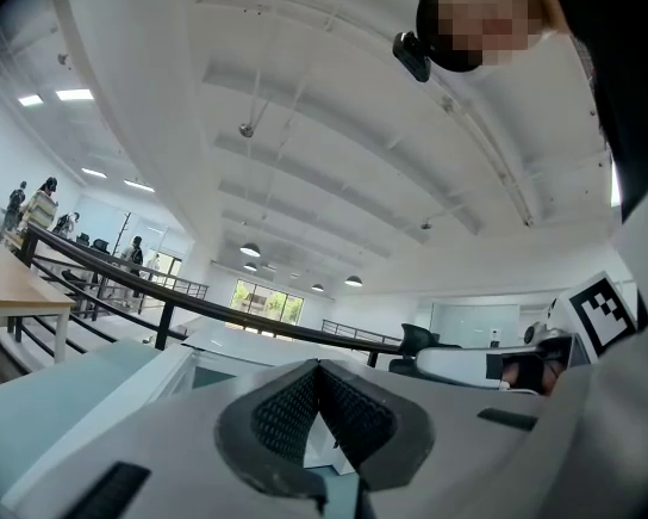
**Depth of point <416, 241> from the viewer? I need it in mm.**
4670mm

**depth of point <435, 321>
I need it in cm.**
493.4cm

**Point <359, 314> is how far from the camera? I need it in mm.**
5650mm

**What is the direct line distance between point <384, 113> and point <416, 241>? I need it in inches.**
136.2in

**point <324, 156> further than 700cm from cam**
nope

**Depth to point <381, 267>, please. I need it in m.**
5.953m

